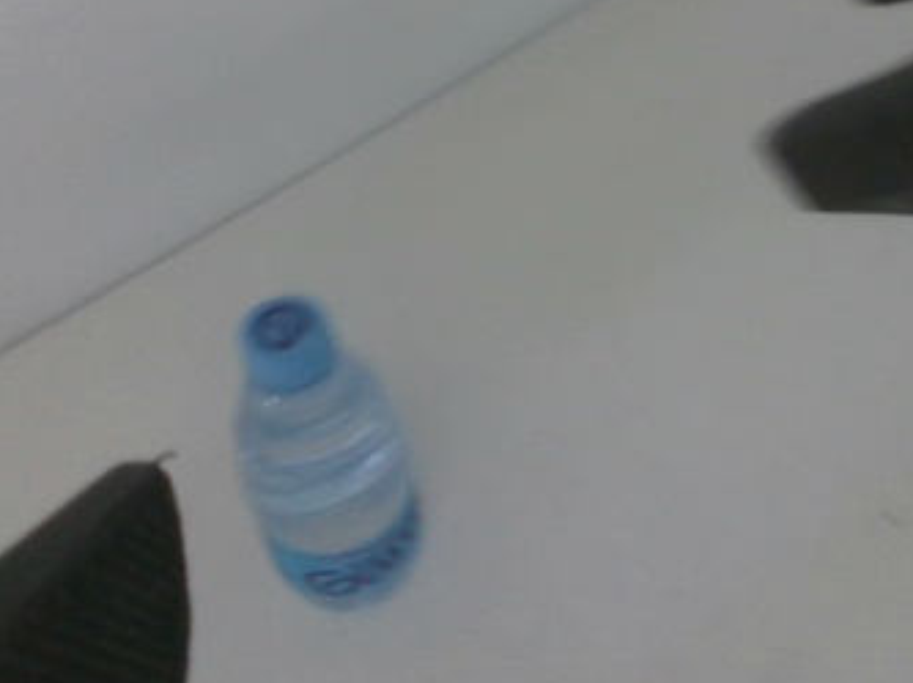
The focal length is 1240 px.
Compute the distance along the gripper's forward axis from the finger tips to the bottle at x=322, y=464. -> About 0.271 metres.
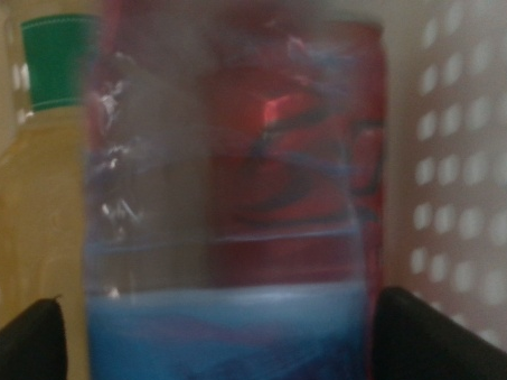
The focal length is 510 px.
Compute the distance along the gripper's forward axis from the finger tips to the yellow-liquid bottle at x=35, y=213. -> About 0.057 metres.
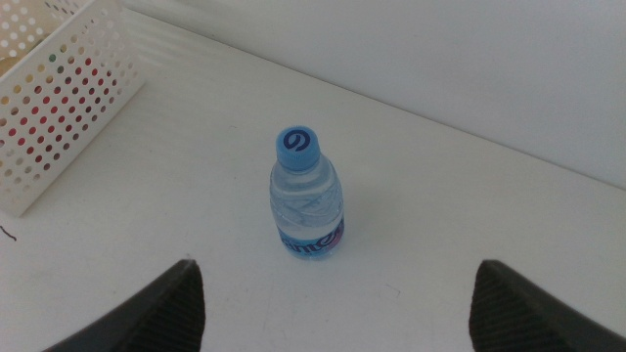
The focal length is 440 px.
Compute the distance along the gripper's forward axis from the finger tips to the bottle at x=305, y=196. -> About 0.216 metres.
